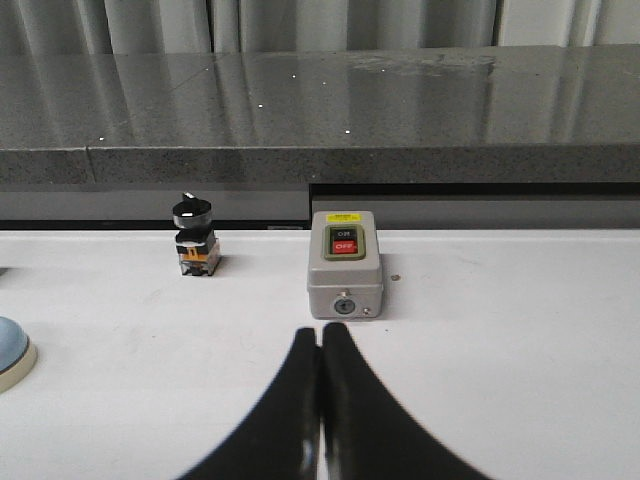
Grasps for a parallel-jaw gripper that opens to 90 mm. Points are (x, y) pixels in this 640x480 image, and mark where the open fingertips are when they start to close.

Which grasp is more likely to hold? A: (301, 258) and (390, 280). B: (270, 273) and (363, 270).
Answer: A

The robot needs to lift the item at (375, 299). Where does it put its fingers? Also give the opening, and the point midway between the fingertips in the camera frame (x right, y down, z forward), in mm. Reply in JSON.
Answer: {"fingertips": [[298, 267], [389, 266]], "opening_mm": 79, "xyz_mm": [23, 33, 424]}

